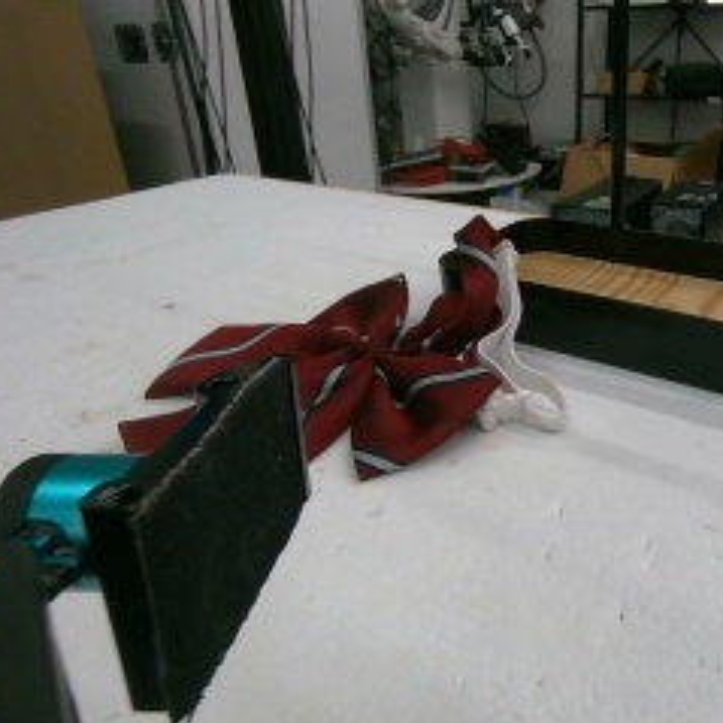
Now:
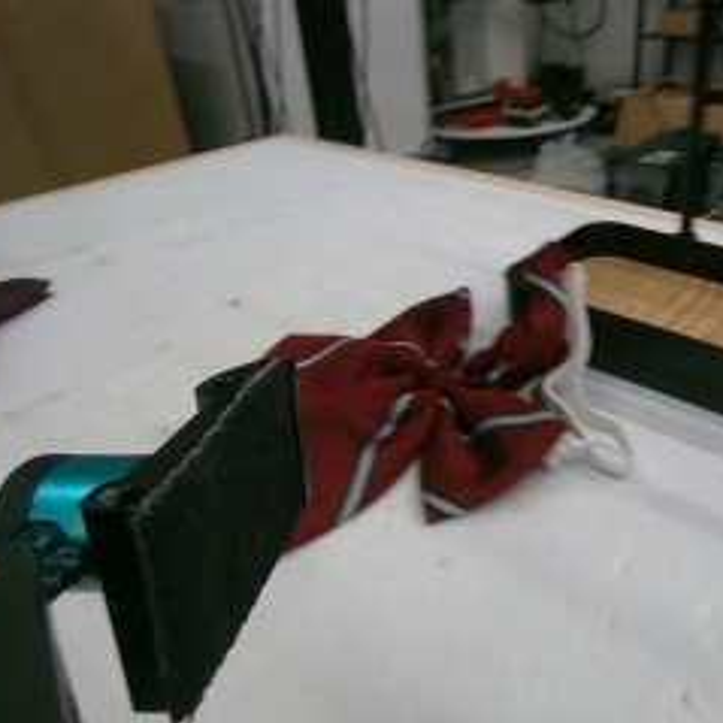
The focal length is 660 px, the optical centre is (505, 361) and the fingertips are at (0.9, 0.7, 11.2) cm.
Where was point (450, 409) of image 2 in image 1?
[384, 378]
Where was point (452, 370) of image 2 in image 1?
[387, 345]
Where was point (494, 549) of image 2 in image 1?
[427, 498]
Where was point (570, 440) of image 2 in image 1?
[503, 395]
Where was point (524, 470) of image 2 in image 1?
[458, 427]
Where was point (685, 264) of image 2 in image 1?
[618, 253]
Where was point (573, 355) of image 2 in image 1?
[505, 320]
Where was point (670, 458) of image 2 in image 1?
[604, 413]
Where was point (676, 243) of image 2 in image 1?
[608, 233]
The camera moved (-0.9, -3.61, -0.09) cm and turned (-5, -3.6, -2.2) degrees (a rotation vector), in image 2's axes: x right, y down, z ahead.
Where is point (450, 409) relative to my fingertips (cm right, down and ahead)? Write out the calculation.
In image 1: (384, 378)
Lens distortion: small
With the camera's turn undone = (384, 378) rotated by (5, 3.6, 2.2) degrees = (427, 317)
Disparity in y = 317 - 409 = -92 px
Pixels from centre = 317 - 361 = -44 px
Depth = (focal length · move down - pixels from centre · move ahead) / disparity = (660 · (-3.61) - (-44) · (-0.09)) / (-92) = (-2382.6 - 3.96) / (-92) = -2386.56 / (-92) = 25.9 cm
Right of the camera = (x - centre x) · depth / focal length = (450 - 505) · 25.9 / 660 = -2.2 cm
Down from the camera = (y - centre y) · depth / focal length = (409 - 361) · 25.9 / 660 = 1.9 cm
From the fingertips = (right, down, depth) - fingertips = (-2.2, 1.9, 25.9) - (0.9, 0.7, 11.2) = (-3.1, 1.2, 14.7) cm
Between the fingers? no
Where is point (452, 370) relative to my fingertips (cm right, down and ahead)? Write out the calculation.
In image 1: (387, 345)
Lens distortion: small
With the camera's turn undone = (387, 345) rotated by (5, 3.6, 2.2) degrees = (431, 284)
Disparity in y = 284 - 370 = -86 px
Pixels from centre = 284 - 361 = -77 px
Depth = (focal length · move down - pixels from centre · move ahead) / disparity = (660 · (-3.61) - (-77) · (-0.09)) / (-86) = (-2382.6 - 6.93) / (-86) = -2389.53 / (-86) = 27.8 cm
Right of the camera = (x - centre x) · depth / focal length = (452 - 505) · 27.8 / 660 = -2.2 cm
Down from the camera = (y - centre y) · depth / focal length = (370 - 361) · 27.8 / 660 = 0.4 cm
From the fingertips = (right, down, depth) - fingertips = (-2.2, 0.4, 27.8) - (0.9, 0.7, 11.2) = (-3.1, -0.3, 16.6) cm
Between the fingers? no
